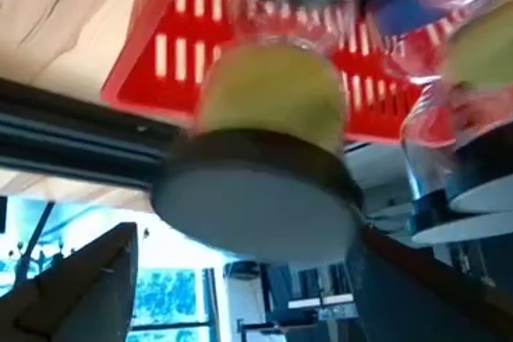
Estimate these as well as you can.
What's the fingertip-to-target distance if the target is the spool near <262, 150>, in meters? Answer in a sentence.
Answer:
From the end effector fingertips to the spool near <262, 150> it is 0.028 meters.
